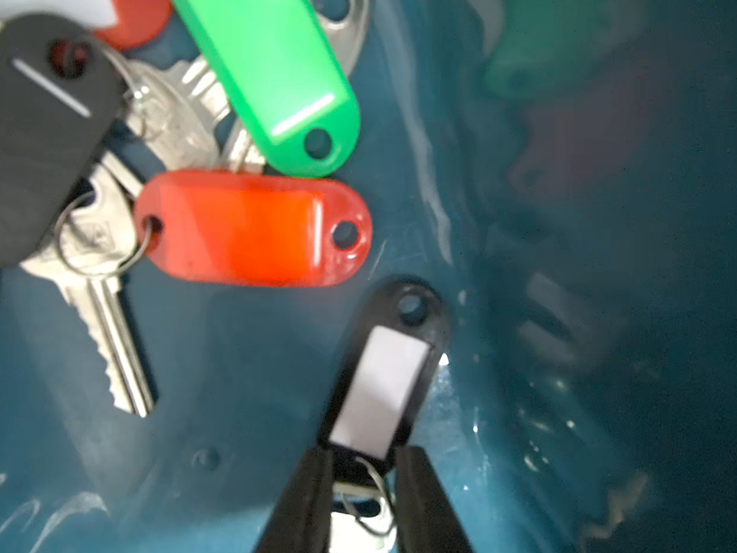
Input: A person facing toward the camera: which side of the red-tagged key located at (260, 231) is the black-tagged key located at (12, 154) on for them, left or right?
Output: right
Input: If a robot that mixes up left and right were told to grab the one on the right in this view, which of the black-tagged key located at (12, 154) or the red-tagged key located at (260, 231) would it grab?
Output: the black-tagged key
